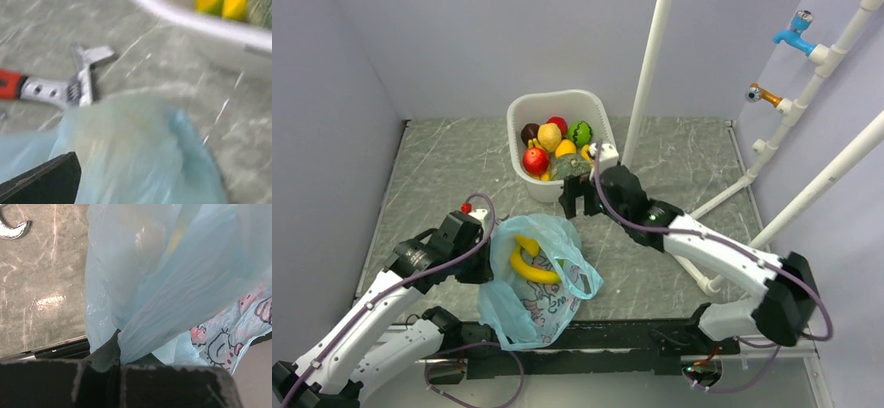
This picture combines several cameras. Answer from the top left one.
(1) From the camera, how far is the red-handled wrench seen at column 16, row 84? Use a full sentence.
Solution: In this image, the depth of the red-handled wrench seen at column 16, row 84 is roughly 45 cm.
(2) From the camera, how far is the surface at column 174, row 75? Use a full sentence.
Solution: In this image, the depth of the surface at column 174, row 75 is roughly 40 cm.
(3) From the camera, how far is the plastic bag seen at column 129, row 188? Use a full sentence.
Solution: In this image, the depth of the plastic bag seen at column 129, row 188 is roughly 23 cm.
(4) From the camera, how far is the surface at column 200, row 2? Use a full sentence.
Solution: In this image, the depth of the surface at column 200, row 2 is roughly 36 cm.
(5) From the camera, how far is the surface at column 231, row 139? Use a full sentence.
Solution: In this image, the depth of the surface at column 231, row 139 is roughly 35 cm.
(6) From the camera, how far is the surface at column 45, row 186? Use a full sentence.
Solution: In this image, the depth of the surface at column 45, row 186 is roughly 13 cm.
